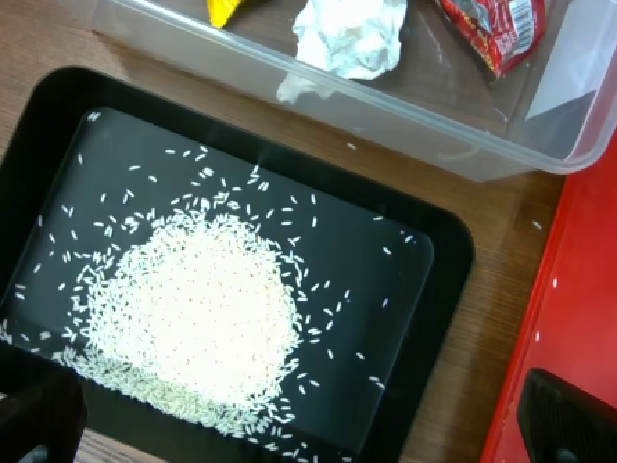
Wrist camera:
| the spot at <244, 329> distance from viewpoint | 28.3 centimeters |
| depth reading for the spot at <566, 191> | 29.6 centimeters |
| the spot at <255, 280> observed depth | 28.5 centimeters |
